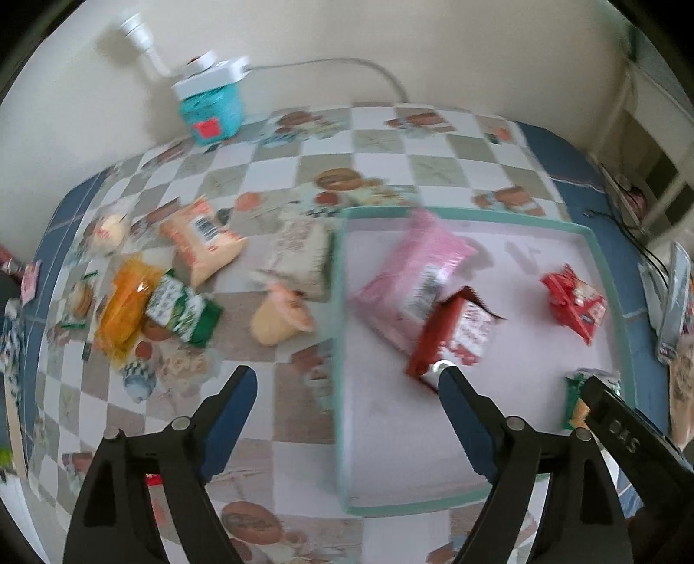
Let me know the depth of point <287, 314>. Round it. ~18 cm.
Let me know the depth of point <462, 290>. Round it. ~17 cm.
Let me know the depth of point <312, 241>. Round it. ~22 cm.
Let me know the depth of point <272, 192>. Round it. ~27 cm.
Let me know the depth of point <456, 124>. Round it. ~32 cm.
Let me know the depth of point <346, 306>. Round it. ~21 cm.
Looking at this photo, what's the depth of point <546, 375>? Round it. ~18 cm.
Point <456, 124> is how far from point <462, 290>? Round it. ~31 cm.
